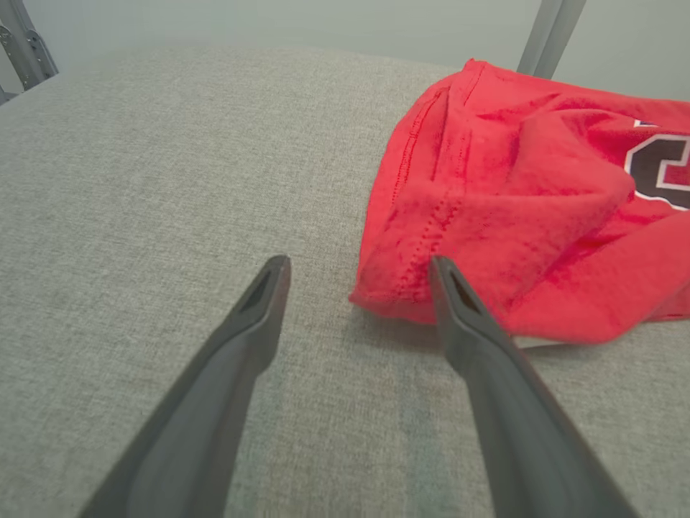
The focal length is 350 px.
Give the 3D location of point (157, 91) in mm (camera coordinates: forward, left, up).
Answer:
(255, 139, 124)

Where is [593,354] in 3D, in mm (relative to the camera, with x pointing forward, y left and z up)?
(133, -95, -37)

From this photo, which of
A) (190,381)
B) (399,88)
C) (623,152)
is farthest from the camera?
(399,88)

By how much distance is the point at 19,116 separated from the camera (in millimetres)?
234

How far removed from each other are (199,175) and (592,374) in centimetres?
20.1

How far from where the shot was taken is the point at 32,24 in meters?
0.67

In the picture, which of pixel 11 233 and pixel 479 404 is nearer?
pixel 479 404

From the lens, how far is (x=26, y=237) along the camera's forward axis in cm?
15.9

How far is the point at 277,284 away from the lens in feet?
0.31

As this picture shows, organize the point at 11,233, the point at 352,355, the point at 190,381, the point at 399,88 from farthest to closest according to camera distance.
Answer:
the point at 399,88 > the point at 11,233 > the point at 352,355 > the point at 190,381

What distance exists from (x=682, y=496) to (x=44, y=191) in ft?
0.97

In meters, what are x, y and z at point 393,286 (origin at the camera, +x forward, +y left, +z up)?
(0.106, -0.015, -0.008)

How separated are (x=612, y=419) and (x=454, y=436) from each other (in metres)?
0.06

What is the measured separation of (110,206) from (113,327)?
71 mm

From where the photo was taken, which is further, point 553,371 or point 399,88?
point 399,88

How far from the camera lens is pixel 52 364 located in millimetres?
124

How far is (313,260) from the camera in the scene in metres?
0.16

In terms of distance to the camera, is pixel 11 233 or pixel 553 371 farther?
pixel 11 233

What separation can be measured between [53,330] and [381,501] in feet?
0.43

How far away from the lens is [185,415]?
0.06 m

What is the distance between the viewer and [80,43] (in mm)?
688

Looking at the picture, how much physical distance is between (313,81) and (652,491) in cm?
29.6

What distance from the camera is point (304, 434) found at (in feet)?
0.38
